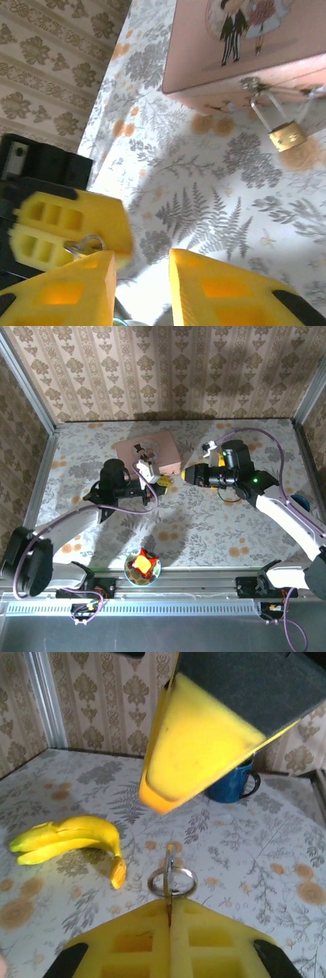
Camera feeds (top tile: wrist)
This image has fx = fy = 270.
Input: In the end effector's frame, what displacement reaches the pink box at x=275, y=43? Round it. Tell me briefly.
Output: Looks like 13 cm right, 7 cm up and 21 cm forward.
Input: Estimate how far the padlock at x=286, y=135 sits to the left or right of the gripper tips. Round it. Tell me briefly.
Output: Approximately 16 cm right.
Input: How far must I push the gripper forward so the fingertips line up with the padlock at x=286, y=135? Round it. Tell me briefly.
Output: Around 20 cm to go.
